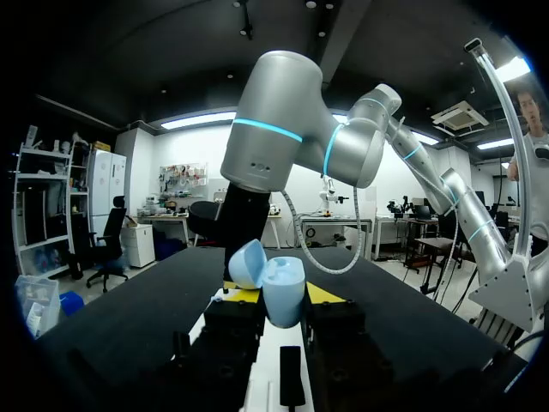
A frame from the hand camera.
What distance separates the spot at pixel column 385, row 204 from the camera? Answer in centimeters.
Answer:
321.2 centimeters
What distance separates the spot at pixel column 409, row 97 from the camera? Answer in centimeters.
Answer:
241.1 centimeters
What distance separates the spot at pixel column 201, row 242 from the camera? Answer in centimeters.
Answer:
267.8 centimeters
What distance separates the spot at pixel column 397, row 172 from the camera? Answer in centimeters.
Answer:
321.1 centimeters
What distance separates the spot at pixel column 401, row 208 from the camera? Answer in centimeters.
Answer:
257.7 centimeters
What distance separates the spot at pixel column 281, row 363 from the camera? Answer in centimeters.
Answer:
13.6 centimeters
